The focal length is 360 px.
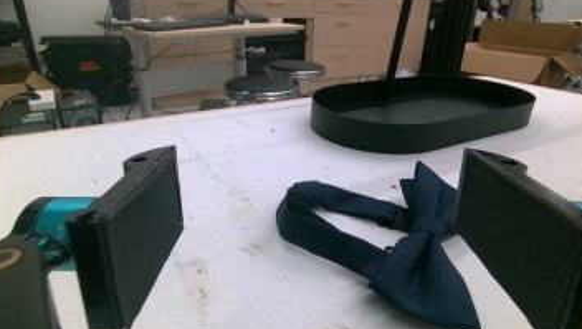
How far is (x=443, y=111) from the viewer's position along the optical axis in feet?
1.551

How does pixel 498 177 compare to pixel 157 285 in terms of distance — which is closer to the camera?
pixel 498 177

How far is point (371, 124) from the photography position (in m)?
0.331

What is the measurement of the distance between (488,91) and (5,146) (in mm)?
580

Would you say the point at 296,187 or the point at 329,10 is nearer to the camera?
the point at 296,187

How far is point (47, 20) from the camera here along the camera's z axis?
258.4 cm

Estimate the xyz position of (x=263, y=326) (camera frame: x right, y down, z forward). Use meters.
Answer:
(-0.012, 0.072, 0.162)

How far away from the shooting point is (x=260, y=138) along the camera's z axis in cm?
36.7

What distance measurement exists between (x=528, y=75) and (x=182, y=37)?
5.891ft

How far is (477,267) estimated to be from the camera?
0.201m

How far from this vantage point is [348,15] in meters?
2.826

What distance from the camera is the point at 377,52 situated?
308.9 cm

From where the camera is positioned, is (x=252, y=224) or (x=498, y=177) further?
(x=252, y=224)

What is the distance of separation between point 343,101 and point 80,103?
143.8cm

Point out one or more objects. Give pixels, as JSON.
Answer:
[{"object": "bow tie", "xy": [394, 238]}]

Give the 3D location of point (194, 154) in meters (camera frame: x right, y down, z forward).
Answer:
(-0.088, -0.009, 0.326)

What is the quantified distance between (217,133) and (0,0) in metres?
3.030

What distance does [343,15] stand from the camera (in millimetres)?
2806
